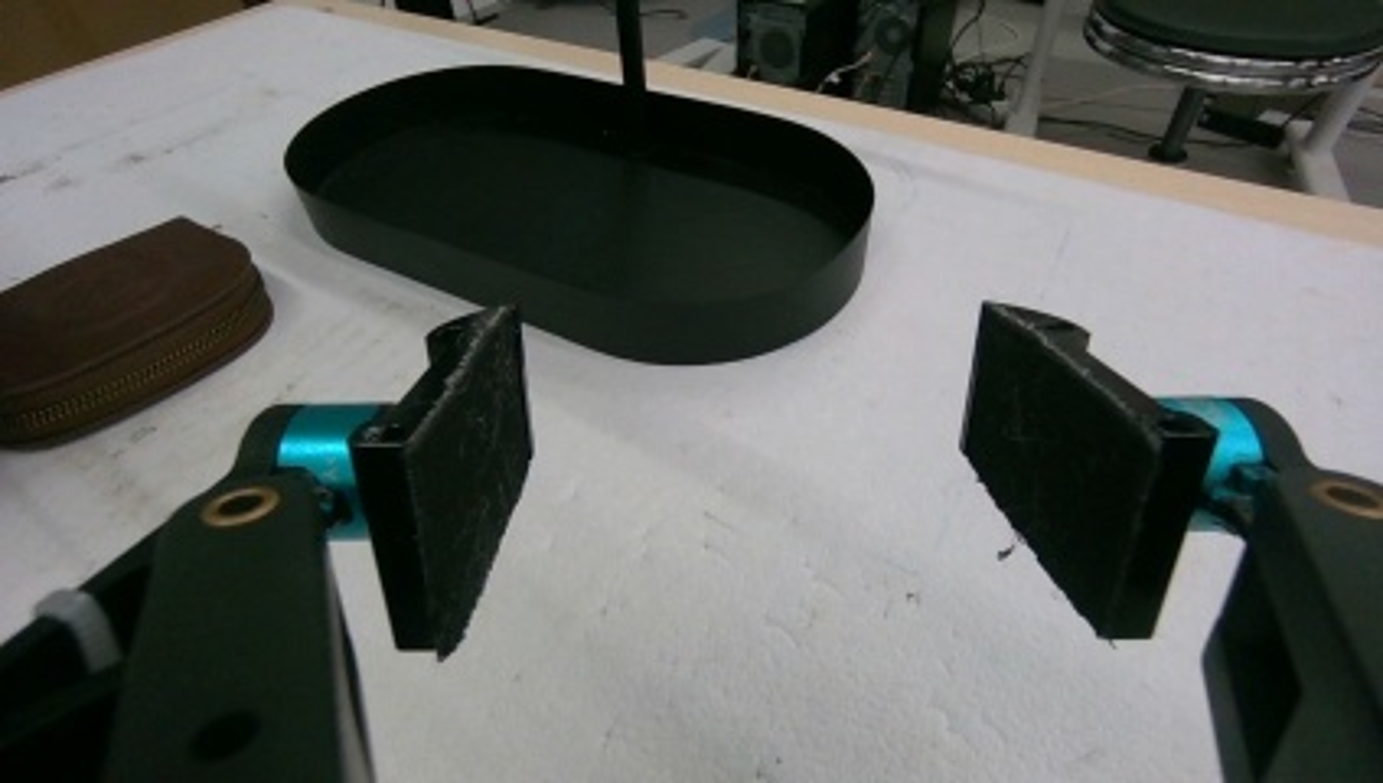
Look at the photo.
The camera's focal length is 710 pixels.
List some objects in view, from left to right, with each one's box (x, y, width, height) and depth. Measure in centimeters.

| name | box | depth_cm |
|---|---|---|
| brown leather zipper pouch | [0, 219, 271, 228] | 25.3 |
| black oval tray | [284, 65, 590, 297] | 33.8 |
| black computer tower | [851, 0, 105, 111] | 157.3 |

